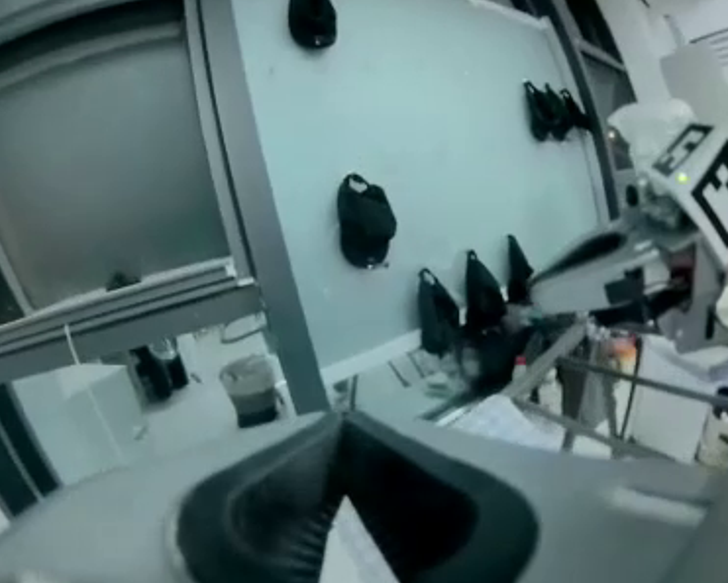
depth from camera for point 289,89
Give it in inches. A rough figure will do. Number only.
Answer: 26
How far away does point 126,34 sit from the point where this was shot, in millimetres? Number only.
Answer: 463
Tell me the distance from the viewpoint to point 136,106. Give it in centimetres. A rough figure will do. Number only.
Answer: 57
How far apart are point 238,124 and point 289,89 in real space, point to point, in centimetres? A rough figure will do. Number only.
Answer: 24
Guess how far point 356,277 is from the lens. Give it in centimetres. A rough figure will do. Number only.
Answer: 80
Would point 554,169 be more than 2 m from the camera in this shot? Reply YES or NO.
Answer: NO.
